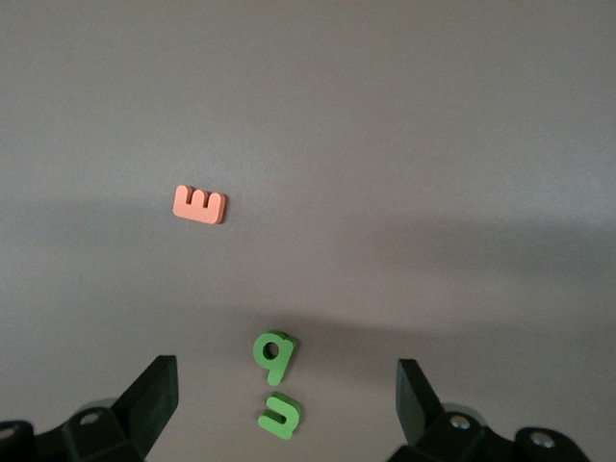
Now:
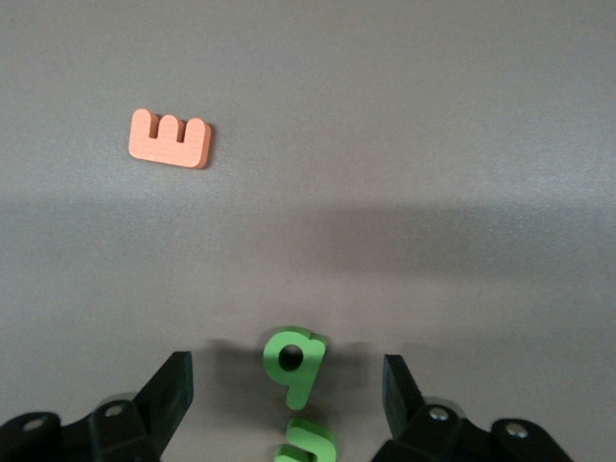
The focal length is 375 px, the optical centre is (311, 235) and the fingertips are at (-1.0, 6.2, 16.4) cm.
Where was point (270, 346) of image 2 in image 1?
[257, 342]
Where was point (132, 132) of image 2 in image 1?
[175, 199]
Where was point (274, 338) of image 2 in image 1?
[260, 337]
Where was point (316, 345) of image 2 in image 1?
[287, 343]
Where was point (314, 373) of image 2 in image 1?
[286, 361]
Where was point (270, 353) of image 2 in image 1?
[257, 347]
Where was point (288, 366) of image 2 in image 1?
[269, 356]
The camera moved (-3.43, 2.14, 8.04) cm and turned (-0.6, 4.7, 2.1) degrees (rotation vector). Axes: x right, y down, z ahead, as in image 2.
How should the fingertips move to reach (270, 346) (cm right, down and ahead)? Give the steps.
Same point in image 1: (257, 342)
Lens distortion: small
Without the rotation = (257, 342) rotated by (0.6, -4.7, -2.1) degrees = (229, 342)
Shift in x = 229 − 270 = -41 px
Pixels from centre = 229 − 311 = -82 px
Depth = (focal length × move right − pixels from centre × move ahead) ÷ shift = (375 × (-3.43) − (-82) × 8.04) ÷ (-41) = (-1286.25 − (-659.28)) ÷ (-41) = -626.97 ÷ (-41) = 15.3 cm
Right of the camera = (x − centre x) × depth ÷ focal length = (270 − 311) × 15.3 ÷ 375 = -1.7 cm
Down from the camera = (y − centre y) × depth ÷ focal length = (346 − 235) × 15.3 ÷ 375 = 4.5 cm
Offset = (right, down, depth) − fingertips = (-1.7, 4.5, 15.3) − (-1.0, 6.2, 16.4) = (-0.7, -1.7, -1.1) cm
If I closed now, would that point be between the fingertips? maybe
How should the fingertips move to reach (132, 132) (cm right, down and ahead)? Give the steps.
Same point in image 1: (175, 199)
Lens distortion: small
Without the rotation = (175, 199) rotated by (0.6, -4.7, -2.1) degrees = (138, 199)
Shift in y = 199 − 132 = 67 px
Pixels from centre = 199 − 235 = -36 px
Depth = (focal length × move down − pixels from centre × move ahead) ÷ shift = (375 × 2.14 − (-36) × 8.04) ÷ 67 = (802.5 − (-289.44)) ÷ 67 = 1091.94 ÷ 67 = 16.3 cm
Right of the camera = (x − centre x) × depth ÷ focal length = (132 − 311) × 16.3 ÷ 375 = -7.8 cm
Down from the camera = (y − centre y) × depth ÷ focal length = (132 − 235) × 16.3 ÷ 375 = -4.5 cm
Offset = (right, down, depth) − fingertips = (-7.8, -4.5, 16.3) − (-1.0, 6.2, 16.4) = (-6.8, -10.7, -0.1) cm
If I closed now, would that point be between the fingertips? no
